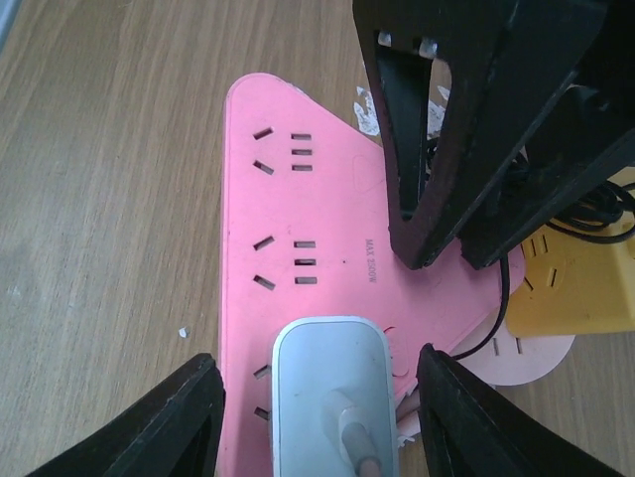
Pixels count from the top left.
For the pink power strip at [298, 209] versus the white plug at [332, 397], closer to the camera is the white plug.
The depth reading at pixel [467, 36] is 71 mm.
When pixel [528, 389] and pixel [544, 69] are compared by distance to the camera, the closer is pixel [544, 69].
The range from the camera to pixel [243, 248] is 132 mm.
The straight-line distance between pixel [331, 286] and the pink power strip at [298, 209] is 30 mm.
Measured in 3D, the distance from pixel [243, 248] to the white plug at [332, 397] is 64 mm.
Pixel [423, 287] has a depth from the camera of 139 mm.
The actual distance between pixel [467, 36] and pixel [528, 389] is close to 196 mm.
